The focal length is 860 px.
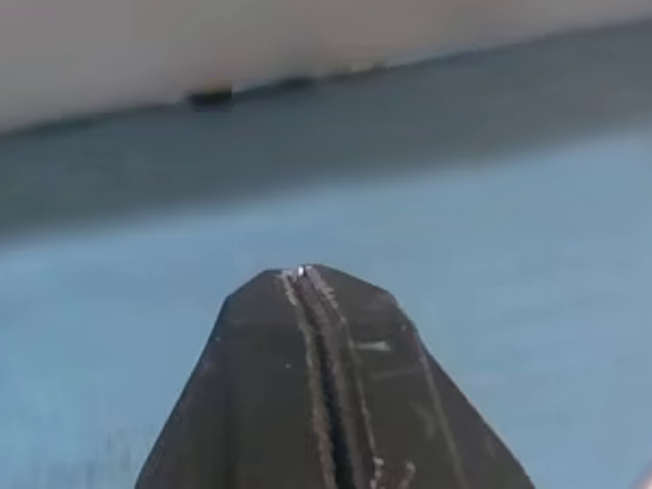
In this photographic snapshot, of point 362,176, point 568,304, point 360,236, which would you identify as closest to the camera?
point 568,304

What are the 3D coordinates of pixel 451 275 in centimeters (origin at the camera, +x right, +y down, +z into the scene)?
(5.4, 1.4, 38.9)

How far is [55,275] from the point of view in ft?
1.367

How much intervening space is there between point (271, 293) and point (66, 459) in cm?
23.6

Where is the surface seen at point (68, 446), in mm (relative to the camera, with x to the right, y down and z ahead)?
(-93, 74, 303)

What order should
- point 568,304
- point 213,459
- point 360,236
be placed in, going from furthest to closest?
point 360,236
point 568,304
point 213,459

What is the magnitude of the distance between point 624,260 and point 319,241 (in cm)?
13.7

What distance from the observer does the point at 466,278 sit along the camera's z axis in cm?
38.6

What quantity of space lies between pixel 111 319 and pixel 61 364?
36mm

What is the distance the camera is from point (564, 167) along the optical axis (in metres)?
0.477

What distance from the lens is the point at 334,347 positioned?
3.10 inches

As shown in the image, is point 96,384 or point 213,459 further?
point 96,384

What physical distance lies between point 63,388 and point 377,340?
0.923ft

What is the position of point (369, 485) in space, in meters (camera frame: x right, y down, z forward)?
(0.003, 0.018, 0.066)

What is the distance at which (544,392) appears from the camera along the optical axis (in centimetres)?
31.5

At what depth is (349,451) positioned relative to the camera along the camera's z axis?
6.8cm

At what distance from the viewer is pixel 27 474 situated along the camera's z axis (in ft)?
0.954

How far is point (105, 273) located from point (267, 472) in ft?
1.196

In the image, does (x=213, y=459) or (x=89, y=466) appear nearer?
(x=213, y=459)

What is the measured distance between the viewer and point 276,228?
443mm

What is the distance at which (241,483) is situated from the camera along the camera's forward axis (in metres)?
0.065

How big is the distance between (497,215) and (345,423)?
375 millimetres
